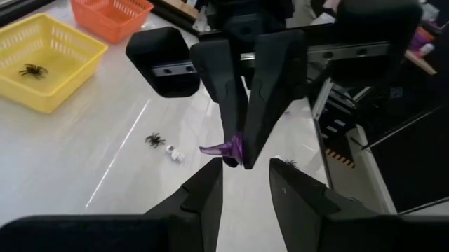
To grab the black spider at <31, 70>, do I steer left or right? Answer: Hmm, left.
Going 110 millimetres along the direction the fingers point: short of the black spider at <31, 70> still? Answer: Yes.
